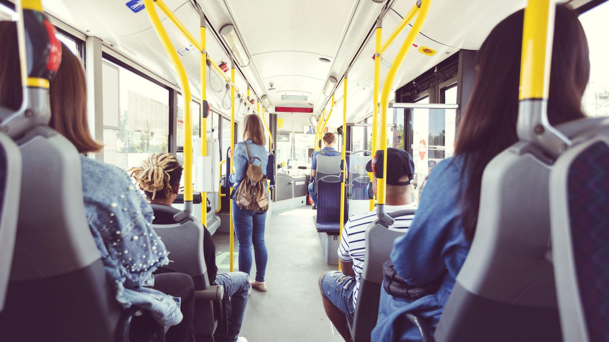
Question: need width of the navy baseball cap
(Unit: centimetres)
Answer: 18.0 cm

Question: Is the grey bus seat at column 507, row 259 farther from the camera than the woman in denim shirt at column 469, row 163, or is it the other way around?
Answer: the woman in denim shirt

Question: What is the depth value of the navy baseball cap (centimetres)?
Answer: 182.8 cm

